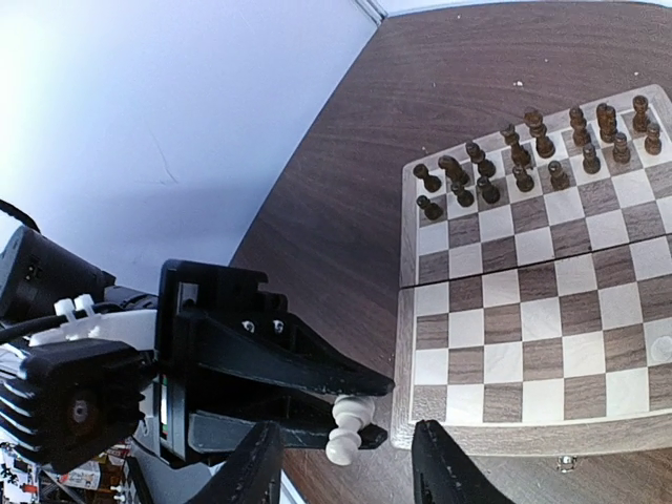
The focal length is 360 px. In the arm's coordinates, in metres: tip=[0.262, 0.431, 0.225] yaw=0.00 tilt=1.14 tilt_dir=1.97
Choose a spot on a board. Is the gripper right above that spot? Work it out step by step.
Board: at (536, 351)
Where the gripper would land: (516, 431)
Offset right in the image: about 0.025 m
Offset up in the image: about 0.054 m
Image right, in the arm's axes = (cos(yaw), sin(yaw)) = (cos(0.00), sin(0.00)) = (1.000, 0.000)
Image up, in the arm's axes = (-sin(yaw), cos(yaw)) = (0.000, 1.000)
Move = offset right * image right + offset up * image up = 0.025 * (1.000, 0.000) + 0.054 * (0.000, 1.000) = (0.025, 0.054) m
Goal = tip + move = (0.262, 0.431) + (0.025, 0.054) = (0.287, 0.485) m
Length of the move = sqrt(0.025^2 + 0.054^2) = 0.060 m
Lined up (within 0.02 m)? 0.060 >= 0.02, so no
